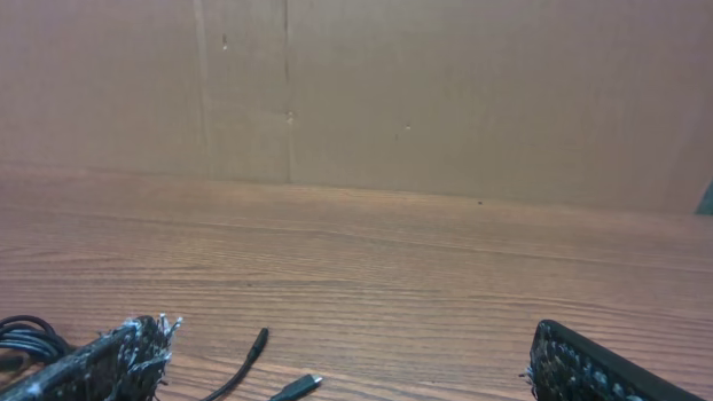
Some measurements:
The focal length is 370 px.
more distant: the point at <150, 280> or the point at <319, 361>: the point at <150, 280>
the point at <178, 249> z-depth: 45.4 centimetres
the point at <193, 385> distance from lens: 28.6 centimetres
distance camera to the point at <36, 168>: 67.4 centimetres
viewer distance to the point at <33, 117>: 65.3 centimetres
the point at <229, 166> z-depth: 65.2 centimetres
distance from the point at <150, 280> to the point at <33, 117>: 49.6 centimetres
